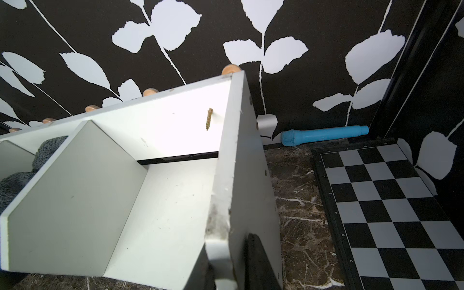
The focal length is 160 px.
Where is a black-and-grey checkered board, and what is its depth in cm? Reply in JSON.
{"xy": [389, 200], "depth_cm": 31.7}
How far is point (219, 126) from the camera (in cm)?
17.3
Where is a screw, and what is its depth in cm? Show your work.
Pixel: (208, 119)
Endpoints: (207, 130), (210, 108)
Span in the image = √((210 - 207)² + (130 - 108)²) = 22 px
True span ≈ 2.1 cm
Depth = focal length · true span / span in the image = 160 · 2.1 / 22 = 15.3 cm
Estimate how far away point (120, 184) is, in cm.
22.4
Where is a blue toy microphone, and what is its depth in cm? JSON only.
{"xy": [324, 134], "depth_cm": 47.4}
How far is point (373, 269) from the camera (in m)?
0.272
